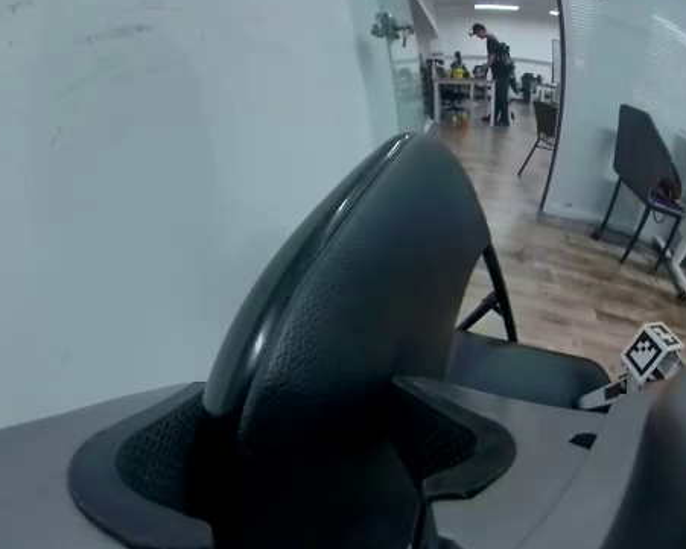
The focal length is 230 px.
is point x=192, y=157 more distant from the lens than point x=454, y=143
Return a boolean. False
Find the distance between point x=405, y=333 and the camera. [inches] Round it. Roughly 5 in.
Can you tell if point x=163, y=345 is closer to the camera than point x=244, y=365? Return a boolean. False
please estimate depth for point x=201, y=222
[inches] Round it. Roughly 11 in.
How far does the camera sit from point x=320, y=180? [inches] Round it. Roughly 22 in.
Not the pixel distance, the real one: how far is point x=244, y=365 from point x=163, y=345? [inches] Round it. Roughly 12 in.
